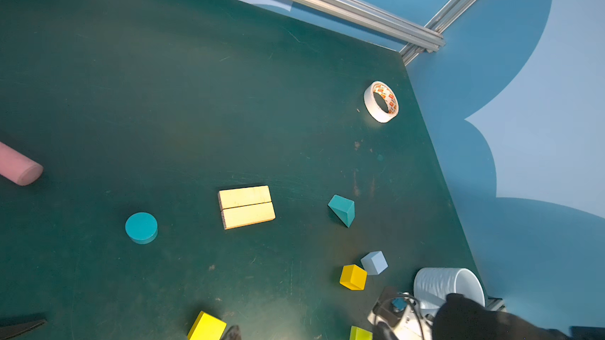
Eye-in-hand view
### For a person facing the camera, which one is on their right, the pink handle or the yellow cube near (x=206, y=331)?
the pink handle

### If the picture were flipped upside down, would the yellow cube near (x=206, y=331) be above the pink handle?
yes

### Which side of the pink handle, left or right, should a spoon go if it must sit between the pink handle and the yellow cube near (x=206, y=331) in the picture?
right

